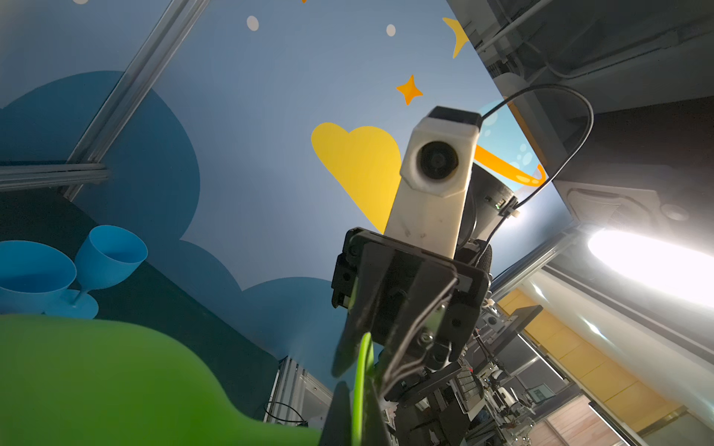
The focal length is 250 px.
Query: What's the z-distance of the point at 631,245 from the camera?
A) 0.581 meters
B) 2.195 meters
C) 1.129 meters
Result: A) 0.581 meters
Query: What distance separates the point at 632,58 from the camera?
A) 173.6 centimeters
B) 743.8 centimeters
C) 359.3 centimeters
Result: A) 173.6 centimeters
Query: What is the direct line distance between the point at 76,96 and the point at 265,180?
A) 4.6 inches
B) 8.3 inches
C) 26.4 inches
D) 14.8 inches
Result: D) 14.8 inches
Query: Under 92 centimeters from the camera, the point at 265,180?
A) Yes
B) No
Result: A) Yes
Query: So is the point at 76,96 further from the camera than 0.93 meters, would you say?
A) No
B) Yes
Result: A) No
